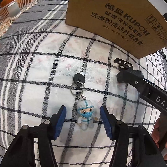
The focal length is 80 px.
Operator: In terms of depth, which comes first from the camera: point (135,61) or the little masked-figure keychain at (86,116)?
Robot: the little masked-figure keychain at (86,116)
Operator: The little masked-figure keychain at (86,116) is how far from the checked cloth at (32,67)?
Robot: approximately 12.6 centimeters
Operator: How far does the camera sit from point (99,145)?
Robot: approximately 12.7 centimeters
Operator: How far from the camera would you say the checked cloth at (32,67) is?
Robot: approximately 12.2 centimeters
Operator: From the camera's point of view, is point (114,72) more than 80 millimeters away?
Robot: yes
